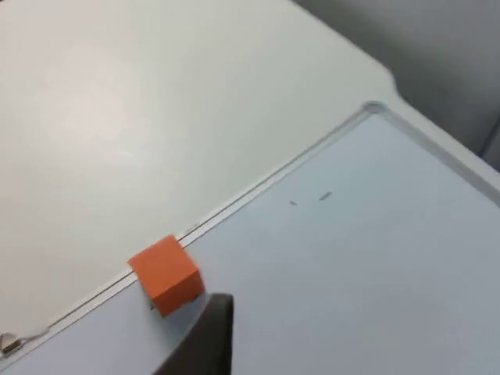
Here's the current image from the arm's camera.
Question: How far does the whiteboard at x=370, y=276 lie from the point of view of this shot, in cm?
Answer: 49.5 cm.

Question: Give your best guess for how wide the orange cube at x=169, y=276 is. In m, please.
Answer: 0.050 m.

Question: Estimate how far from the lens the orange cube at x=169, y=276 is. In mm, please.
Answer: 440 mm.

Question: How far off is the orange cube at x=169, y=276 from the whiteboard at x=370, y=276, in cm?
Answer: 20.7 cm.

